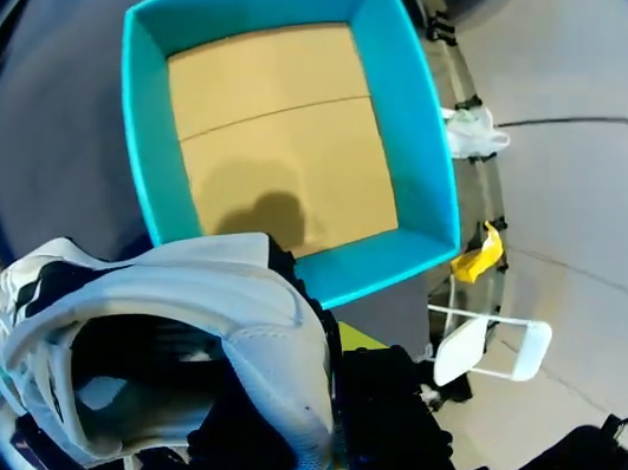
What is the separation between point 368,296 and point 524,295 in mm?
1660

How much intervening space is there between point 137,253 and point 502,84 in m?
1.615

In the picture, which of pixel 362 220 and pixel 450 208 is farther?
pixel 362 220

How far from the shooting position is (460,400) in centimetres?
110.6

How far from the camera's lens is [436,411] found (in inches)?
63.47

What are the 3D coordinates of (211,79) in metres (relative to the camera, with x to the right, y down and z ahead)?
(-0.146, -0.217, 0.279)

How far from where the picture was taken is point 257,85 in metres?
0.295

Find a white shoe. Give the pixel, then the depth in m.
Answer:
(222, 298), 0.077 m

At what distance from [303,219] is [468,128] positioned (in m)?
1.237

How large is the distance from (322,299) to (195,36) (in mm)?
379

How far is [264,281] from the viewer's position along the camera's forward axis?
3.48 inches

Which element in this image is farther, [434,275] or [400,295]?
[434,275]

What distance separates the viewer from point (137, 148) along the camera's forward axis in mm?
169

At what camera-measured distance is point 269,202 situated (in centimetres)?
33.6

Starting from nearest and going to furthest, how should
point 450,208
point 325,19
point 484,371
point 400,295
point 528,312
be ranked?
point 450,208 < point 325,19 < point 400,295 < point 484,371 < point 528,312

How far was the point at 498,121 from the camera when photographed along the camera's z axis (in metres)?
1.007

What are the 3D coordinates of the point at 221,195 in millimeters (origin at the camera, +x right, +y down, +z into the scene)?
(-126, -54, 321)

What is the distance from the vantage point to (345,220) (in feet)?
1.184
